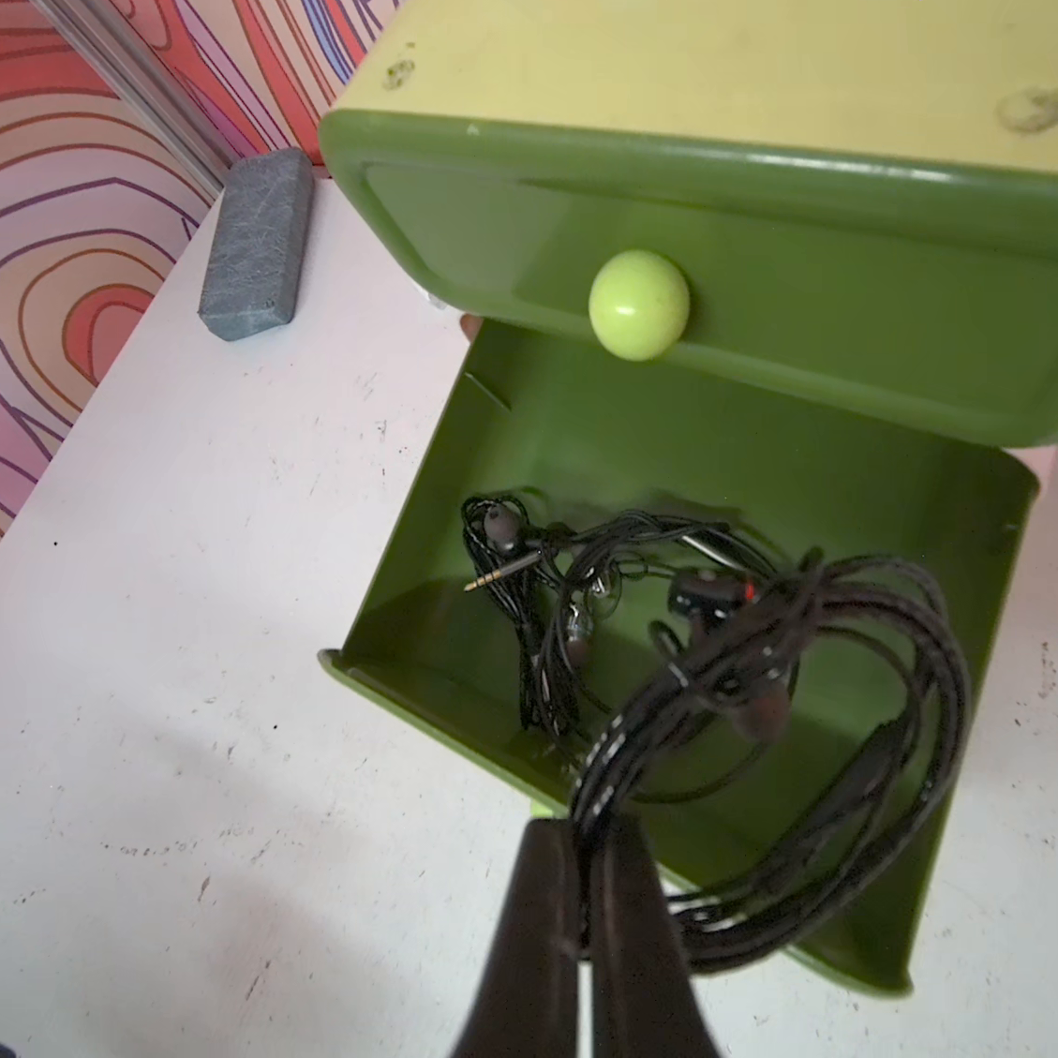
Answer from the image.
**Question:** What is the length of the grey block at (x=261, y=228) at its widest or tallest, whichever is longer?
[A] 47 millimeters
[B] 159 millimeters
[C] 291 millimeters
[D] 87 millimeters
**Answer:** B

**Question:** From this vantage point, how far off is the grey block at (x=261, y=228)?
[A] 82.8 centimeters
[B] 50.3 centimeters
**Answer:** B

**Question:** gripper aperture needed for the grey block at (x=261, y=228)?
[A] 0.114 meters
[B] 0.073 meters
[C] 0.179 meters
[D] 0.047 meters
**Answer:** B

